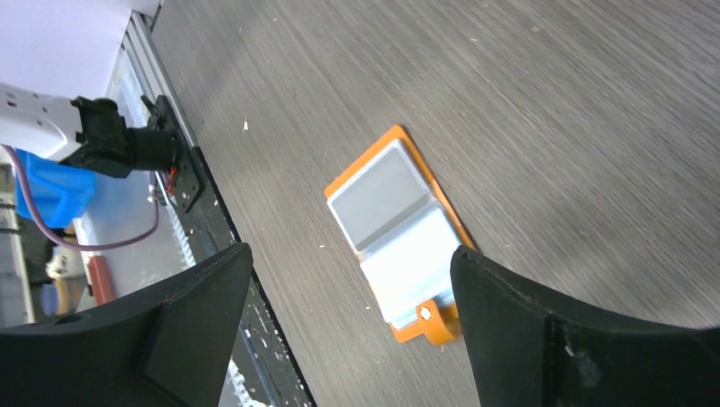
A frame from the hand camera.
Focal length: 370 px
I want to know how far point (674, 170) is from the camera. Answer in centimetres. I'd estimate 20.0 centimetres.
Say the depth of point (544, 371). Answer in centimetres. 7.7 centimetres, roughly.
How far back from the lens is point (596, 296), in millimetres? Looks like 225 millimetres.
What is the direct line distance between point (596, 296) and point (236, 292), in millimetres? Somewhere around 214 millimetres.
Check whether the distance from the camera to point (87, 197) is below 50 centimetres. No.
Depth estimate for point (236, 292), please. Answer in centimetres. Depth: 13.3 centimetres.
